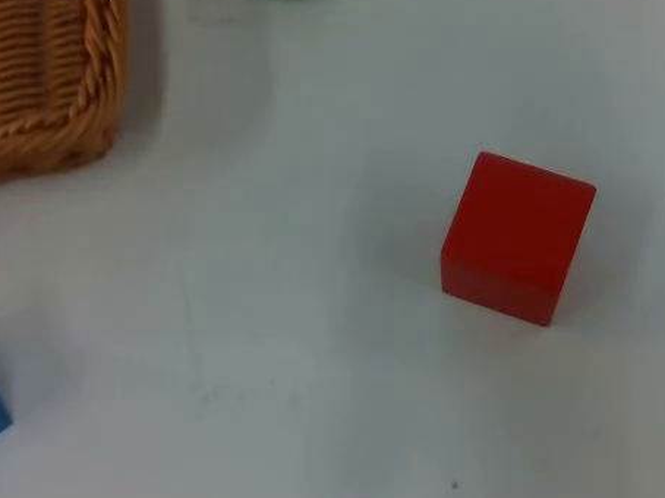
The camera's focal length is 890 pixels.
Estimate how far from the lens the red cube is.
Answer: 34.5 cm
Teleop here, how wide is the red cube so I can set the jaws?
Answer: 4.7 cm
